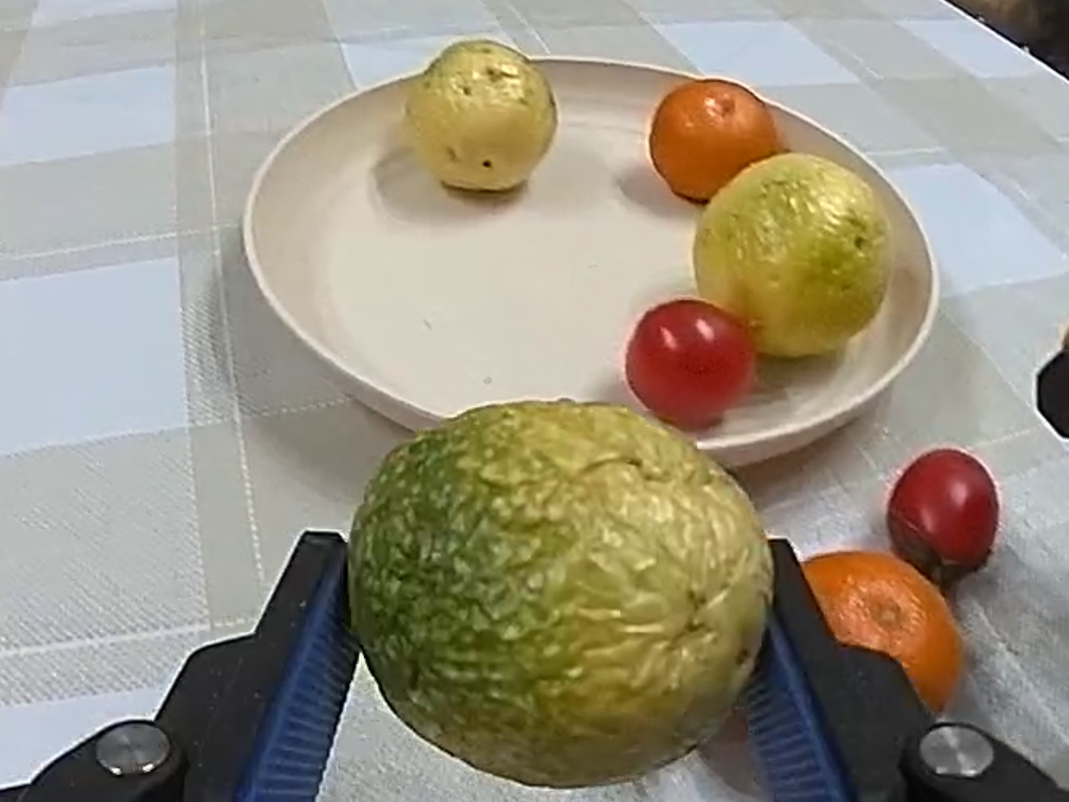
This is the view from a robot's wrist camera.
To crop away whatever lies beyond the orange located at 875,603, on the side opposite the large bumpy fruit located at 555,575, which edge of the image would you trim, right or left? Right.
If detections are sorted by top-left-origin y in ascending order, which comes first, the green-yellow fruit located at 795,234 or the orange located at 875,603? The green-yellow fruit.
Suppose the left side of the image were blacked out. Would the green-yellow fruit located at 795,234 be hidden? No.
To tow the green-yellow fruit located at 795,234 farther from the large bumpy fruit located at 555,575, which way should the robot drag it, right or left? Right.
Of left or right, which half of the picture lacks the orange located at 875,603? Left.
